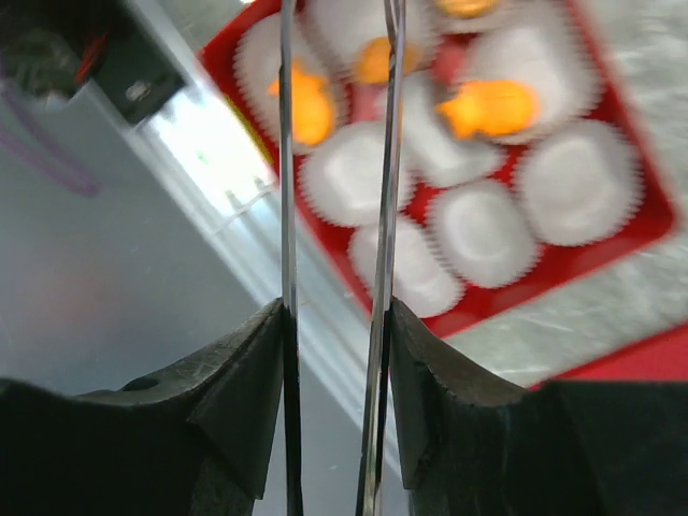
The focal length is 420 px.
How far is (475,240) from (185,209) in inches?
9.72

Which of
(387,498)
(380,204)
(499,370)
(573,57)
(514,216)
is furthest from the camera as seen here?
(387,498)

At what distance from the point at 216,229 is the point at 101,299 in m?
0.159

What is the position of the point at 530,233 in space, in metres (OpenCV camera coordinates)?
(0.126, -0.016, 0.298)

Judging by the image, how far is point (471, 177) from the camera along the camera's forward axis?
29.4 cm

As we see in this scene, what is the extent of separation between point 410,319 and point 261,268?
0.276m

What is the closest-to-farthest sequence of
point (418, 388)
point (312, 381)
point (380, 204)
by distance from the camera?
point (418, 388)
point (380, 204)
point (312, 381)

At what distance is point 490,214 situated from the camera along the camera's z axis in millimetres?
314

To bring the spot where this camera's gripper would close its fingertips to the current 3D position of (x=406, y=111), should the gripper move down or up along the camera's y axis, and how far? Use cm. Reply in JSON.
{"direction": "up", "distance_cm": 11.7}

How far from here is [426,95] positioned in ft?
0.905

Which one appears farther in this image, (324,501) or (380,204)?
(324,501)

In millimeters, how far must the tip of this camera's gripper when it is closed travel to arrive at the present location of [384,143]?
189

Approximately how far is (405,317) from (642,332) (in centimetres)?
30.2

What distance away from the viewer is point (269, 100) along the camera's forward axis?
0.306 meters

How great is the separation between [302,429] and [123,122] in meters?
0.333

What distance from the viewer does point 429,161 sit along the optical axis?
29.9 centimetres

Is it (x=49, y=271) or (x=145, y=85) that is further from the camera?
(x=49, y=271)

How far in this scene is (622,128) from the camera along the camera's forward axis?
0.248 metres

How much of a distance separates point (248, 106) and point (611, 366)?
0.345m

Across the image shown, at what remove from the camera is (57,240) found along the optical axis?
40.9cm

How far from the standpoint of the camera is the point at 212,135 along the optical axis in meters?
0.343

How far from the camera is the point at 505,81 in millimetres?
274

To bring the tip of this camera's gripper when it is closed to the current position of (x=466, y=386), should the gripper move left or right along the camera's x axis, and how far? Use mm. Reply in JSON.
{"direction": "right", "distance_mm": 25}

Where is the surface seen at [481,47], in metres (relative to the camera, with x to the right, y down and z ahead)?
(0.083, -0.133, 0.269)

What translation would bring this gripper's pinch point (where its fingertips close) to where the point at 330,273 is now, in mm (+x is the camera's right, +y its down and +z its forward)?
(-13, -3, 216)

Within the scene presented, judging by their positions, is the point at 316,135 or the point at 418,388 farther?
the point at 316,135

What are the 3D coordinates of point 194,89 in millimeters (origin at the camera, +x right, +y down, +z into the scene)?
(-125, -131, 332)
